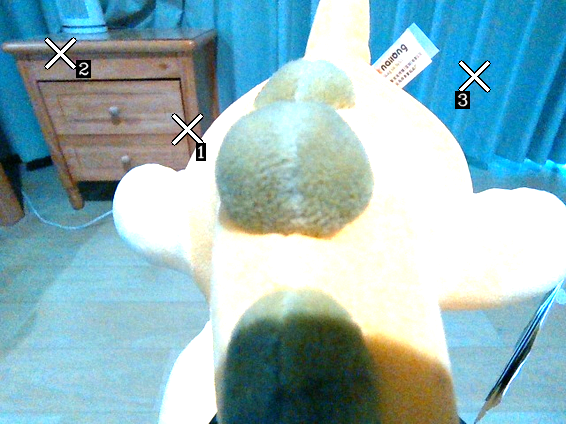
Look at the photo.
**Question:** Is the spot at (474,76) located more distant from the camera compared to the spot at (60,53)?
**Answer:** yes

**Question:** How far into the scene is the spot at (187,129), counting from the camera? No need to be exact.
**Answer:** The camera is 100 centimetres from the spot at (187,129).

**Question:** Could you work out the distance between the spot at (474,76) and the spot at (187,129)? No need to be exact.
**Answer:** Looks like 109 centimetres.

